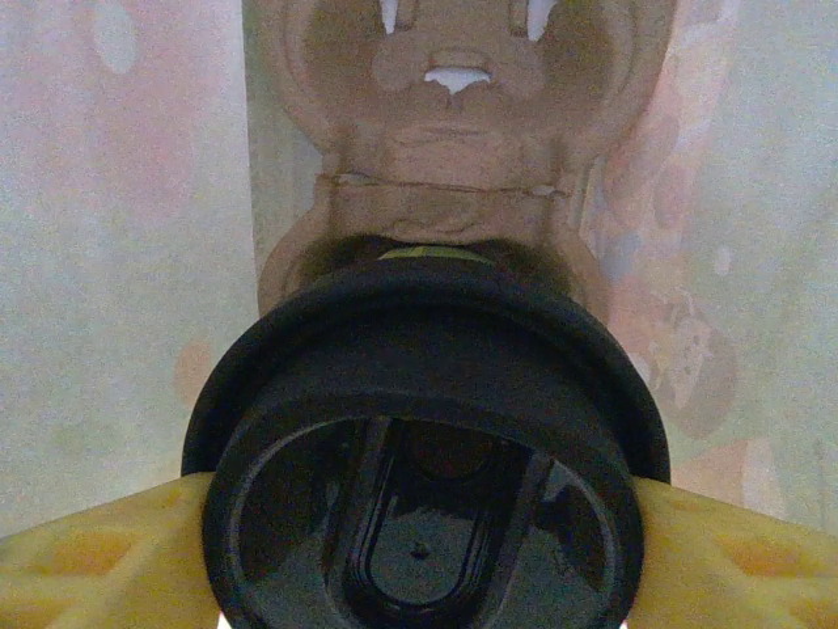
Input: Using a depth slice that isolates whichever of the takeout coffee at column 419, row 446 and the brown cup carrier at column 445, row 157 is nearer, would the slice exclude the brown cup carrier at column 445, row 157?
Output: yes
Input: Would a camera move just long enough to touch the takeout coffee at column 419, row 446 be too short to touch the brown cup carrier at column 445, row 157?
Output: yes
